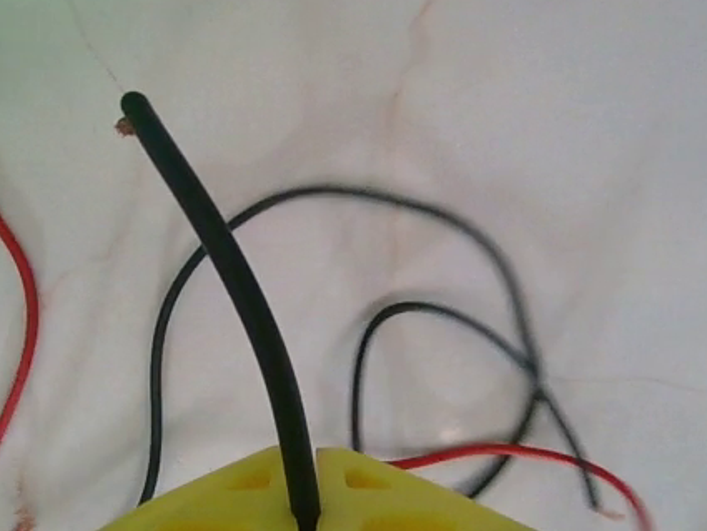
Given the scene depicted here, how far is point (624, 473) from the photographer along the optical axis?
237mm

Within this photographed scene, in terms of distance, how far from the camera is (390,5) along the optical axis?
0.206 m

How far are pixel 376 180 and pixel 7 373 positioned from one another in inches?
4.77

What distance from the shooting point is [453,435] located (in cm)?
21.6

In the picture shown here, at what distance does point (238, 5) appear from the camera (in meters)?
0.191

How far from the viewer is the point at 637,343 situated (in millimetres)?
238

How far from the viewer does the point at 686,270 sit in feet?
0.800

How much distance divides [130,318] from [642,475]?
0.183 m

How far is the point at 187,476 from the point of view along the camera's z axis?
0.189 m

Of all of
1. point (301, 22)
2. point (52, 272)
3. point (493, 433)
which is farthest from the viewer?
point (493, 433)

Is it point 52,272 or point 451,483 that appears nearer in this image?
point 52,272

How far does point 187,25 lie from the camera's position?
0.186 metres

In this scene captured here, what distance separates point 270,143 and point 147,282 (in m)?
0.055

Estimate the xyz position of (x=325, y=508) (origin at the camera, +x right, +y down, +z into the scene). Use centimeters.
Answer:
(-0.3, 2.7, 7.4)

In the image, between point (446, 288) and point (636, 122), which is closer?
point (446, 288)

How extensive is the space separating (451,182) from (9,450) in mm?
153

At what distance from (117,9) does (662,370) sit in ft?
0.712

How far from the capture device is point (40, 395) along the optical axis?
17.6 centimetres

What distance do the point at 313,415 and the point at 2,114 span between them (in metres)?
0.125

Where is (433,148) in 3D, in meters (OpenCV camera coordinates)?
(0.025, -0.038, 0.212)

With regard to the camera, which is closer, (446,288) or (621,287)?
(446,288)

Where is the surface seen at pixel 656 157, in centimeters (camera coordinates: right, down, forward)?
(10.7, -3.9, 23.9)

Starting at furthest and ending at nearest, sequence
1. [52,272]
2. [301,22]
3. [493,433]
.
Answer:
[493,433] > [301,22] > [52,272]
